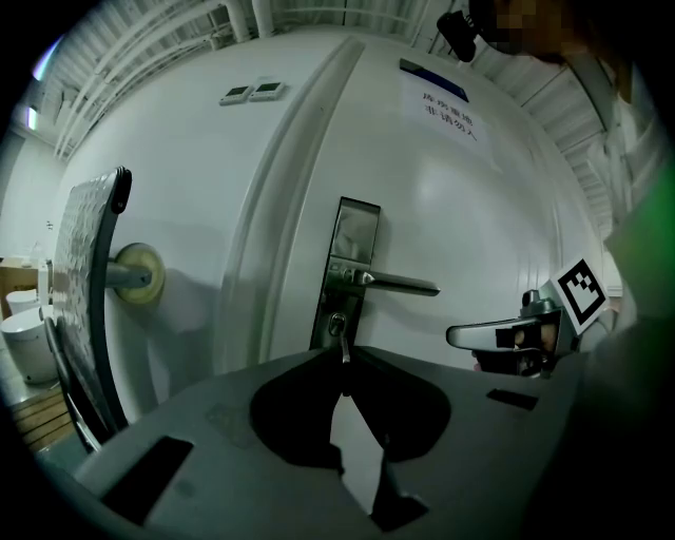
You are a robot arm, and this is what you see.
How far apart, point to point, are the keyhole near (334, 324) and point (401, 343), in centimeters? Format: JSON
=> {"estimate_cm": 12.3}
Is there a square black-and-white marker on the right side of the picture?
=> Yes, there is one.
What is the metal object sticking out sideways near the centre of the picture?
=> It is a lever-style door handle.
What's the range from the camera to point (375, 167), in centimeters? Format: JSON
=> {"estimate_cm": 25.8}
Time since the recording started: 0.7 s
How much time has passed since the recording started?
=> 0.7 seconds
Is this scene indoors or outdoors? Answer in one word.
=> Indoors
